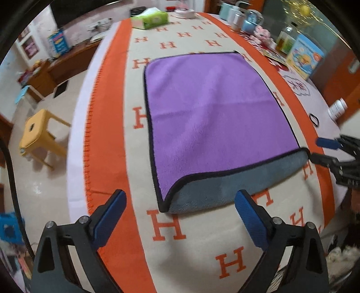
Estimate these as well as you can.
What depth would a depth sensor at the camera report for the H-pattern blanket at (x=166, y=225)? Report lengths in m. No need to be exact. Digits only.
0.17

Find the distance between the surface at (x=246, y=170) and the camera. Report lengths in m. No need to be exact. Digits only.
0.19

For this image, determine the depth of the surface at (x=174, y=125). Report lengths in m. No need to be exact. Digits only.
0.21

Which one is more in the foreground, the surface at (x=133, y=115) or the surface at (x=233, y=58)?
surface at (x=133, y=115)

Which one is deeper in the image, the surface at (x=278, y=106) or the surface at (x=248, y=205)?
surface at (x=278, y=106)

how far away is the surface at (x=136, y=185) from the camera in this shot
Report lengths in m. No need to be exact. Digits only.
0.19

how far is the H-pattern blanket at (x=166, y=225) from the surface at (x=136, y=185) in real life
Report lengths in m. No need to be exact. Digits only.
0.07

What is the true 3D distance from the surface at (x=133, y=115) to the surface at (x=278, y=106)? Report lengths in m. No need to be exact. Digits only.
0.31

